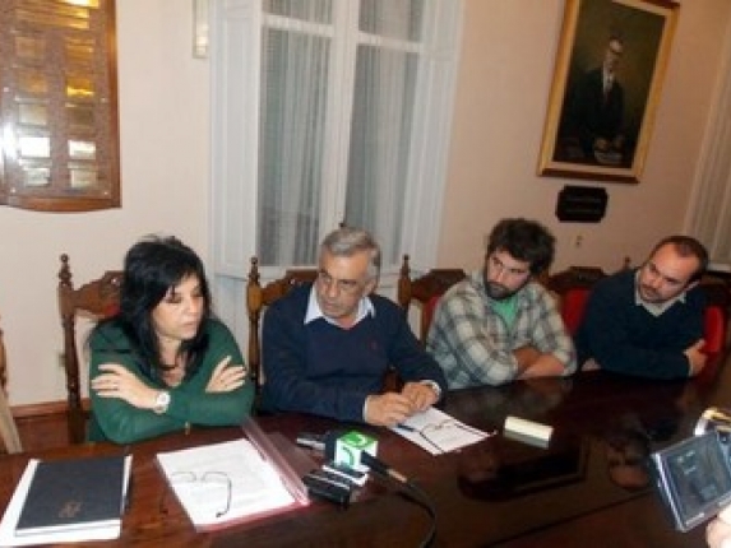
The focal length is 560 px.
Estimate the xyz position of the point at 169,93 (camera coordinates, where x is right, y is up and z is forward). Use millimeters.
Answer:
(-819, 753, 2325)

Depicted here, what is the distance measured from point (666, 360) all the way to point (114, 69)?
7.37 feet

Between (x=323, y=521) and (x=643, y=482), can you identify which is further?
(x=643, y=482)

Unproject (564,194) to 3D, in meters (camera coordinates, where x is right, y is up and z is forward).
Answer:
(1.25, 0.50, 3.51)

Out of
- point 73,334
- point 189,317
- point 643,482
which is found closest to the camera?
point 643,482

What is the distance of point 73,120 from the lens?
2.17m

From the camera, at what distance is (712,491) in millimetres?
931

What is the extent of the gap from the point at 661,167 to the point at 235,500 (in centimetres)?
397

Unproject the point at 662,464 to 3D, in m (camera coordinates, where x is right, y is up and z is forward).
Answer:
(0.47, -0.30, 0.87)

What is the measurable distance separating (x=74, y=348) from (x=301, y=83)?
4.87 ft

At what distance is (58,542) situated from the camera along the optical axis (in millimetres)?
796

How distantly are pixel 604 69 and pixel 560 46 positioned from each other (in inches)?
14.7

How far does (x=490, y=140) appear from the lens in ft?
10.3

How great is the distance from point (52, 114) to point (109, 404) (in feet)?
4.82

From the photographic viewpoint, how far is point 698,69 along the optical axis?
3.86 m

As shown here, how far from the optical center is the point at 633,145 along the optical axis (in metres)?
3.67

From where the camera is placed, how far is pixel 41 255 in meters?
2.26

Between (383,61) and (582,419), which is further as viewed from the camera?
(383,61)

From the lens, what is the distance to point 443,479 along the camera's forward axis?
1.03 meters

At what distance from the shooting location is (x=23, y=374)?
7.79ft

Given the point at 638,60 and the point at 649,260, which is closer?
the point at 649,260

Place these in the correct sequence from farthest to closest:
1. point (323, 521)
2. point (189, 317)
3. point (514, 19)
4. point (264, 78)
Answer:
point (514, 19) > point (264, 78) > point (189, 317) > point (323, 521)

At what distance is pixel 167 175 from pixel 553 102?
217 centimetres
